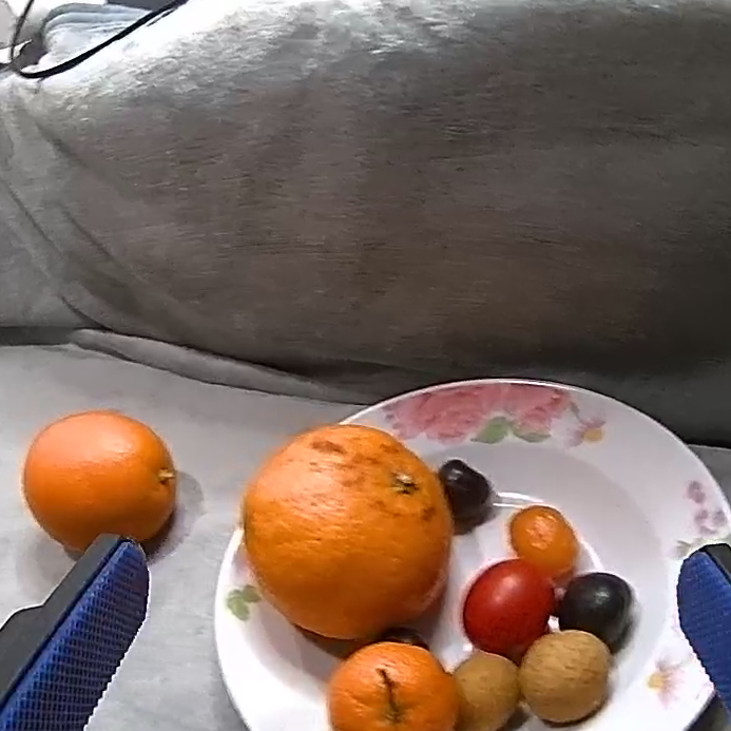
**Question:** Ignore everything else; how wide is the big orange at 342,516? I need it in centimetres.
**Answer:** 7 centimetres

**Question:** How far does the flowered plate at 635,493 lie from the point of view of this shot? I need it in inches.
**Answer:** 9 inches

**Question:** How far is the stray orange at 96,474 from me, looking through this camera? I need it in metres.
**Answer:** 0.24 metres

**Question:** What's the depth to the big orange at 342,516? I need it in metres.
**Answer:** 0.19 metres

